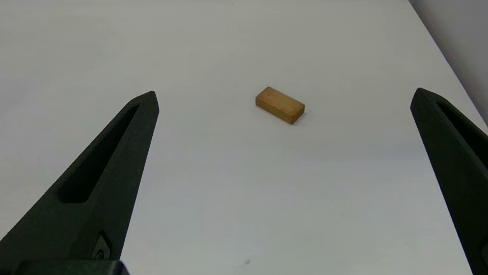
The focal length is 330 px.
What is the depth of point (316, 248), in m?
0.306
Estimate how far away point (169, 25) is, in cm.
61.4
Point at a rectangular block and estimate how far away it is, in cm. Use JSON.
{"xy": [279, 105], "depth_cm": 42.4}
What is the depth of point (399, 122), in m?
0.427
